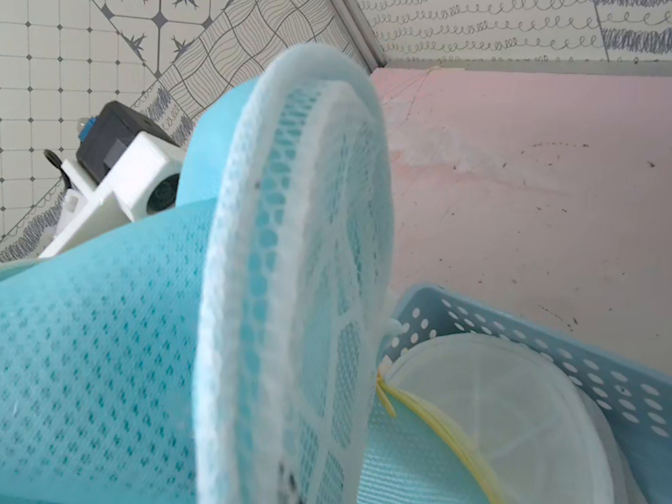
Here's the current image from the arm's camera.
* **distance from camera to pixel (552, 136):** 0.551 m.
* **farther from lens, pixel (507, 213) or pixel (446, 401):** Pixel (507, 213).
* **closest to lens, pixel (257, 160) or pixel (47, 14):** Pixel (257, 160).
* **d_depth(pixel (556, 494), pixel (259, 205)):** 0.233 m.
